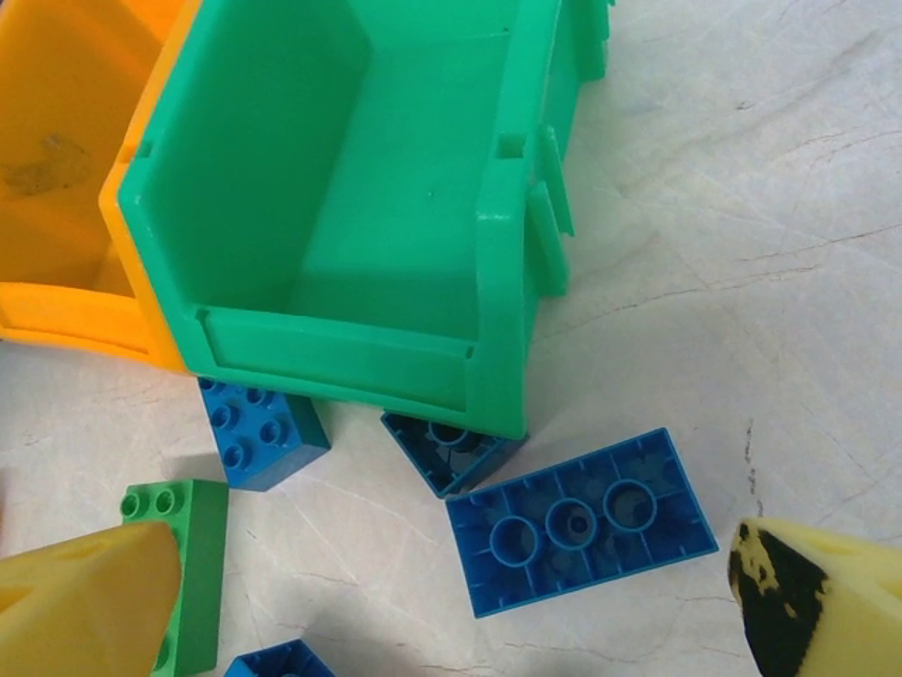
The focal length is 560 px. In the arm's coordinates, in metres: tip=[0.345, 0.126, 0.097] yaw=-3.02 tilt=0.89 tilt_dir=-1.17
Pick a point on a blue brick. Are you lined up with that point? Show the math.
Blue brick: pixel (581, 521)
Going straight down, the gripper lands at: (528, 554)
Offset right in the picture ≈ 0.015 m
Offset up in the picture ≈ 0.008 m
Picture right, in the arm's axes = (cos(yaw), sin(yaw)) = (cos(-3.02), sin(-3.02)) = (-0.993, -0.121)
Picture up, in the arm's axes = (-sin(yaw), cos(yaw)) = (0.121, -0.993)
Move = offset right × picture right + offset up × picture up = 0.015 × (-0.993, -0.121) + 0.008 × (0.121, -0.993) = (-0.014, -0.010) m
New position = tip + move = (0.345, 0.126) + (-0.014, -0.010) = (0.331, 0.116) m
Distance to move = √((-0.014)² + (-0.010)²) = 0.017 m
Lined up (within 0.02 m)? 0.017 < 0.02, so yes
